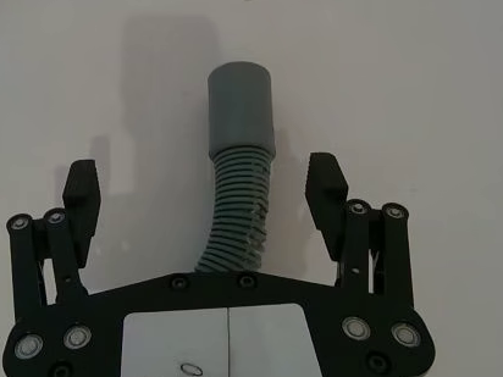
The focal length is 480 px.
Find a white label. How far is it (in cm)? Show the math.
Pixel: (195, 341)
Edge pixels: (122, 359), (316, 359)
Size in pixels = 316 - 122 = 194 px
True size ≈ 4.1 cm
Distance = focal length * true size / size in pixels = 480 * 4.1 / 194 = 10.1 cm
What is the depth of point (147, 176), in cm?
23.1
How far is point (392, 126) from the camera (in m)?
0.244
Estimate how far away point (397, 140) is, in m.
0.240
